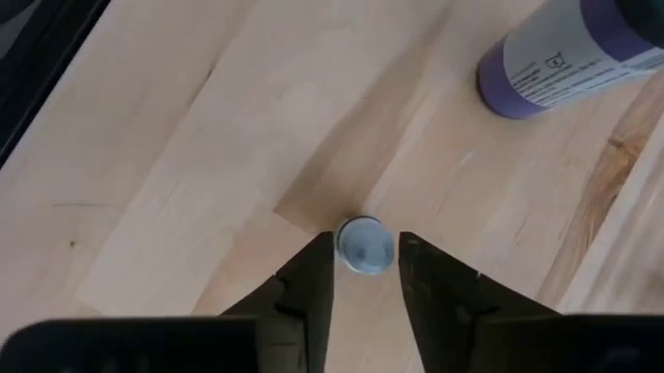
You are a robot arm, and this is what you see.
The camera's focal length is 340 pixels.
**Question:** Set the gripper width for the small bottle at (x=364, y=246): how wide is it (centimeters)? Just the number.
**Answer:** 2.1

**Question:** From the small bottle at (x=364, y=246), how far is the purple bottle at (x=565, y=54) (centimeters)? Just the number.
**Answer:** 8.3

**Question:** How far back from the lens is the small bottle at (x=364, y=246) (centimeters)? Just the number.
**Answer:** 10.8

